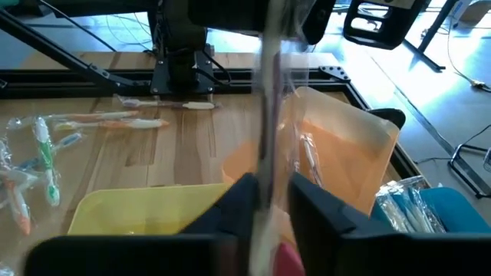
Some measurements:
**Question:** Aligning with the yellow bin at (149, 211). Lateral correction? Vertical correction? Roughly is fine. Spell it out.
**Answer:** one hundred thirty-nine millimetres to the left, one hundred forty-two millimetres down

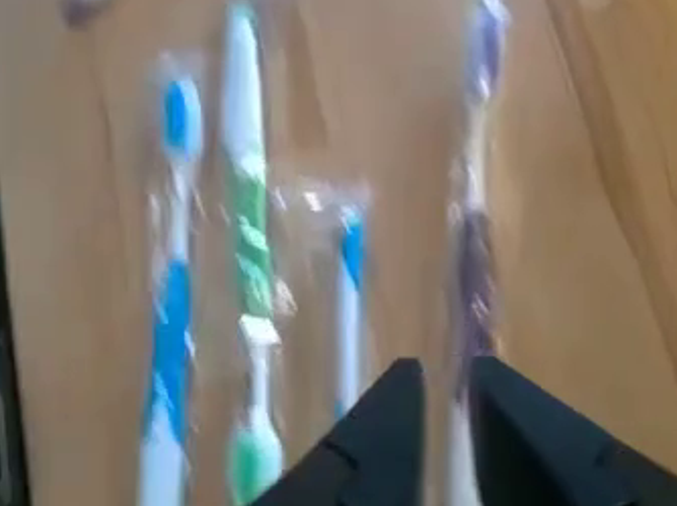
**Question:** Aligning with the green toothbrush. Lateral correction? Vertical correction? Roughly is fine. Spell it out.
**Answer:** fifty-three millimetres to the left, seventy-one millimetres down

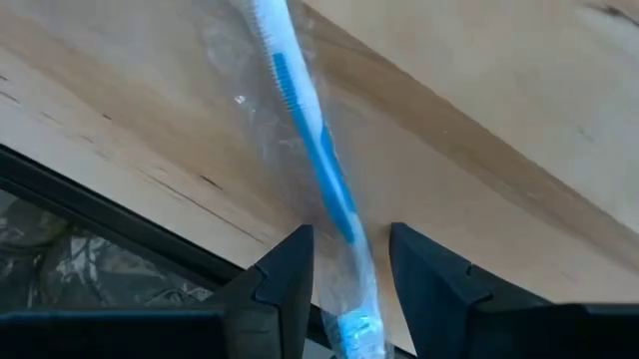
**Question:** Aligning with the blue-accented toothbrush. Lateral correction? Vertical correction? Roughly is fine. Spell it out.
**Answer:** one millimetre to the right, twenty-nine millimetres down

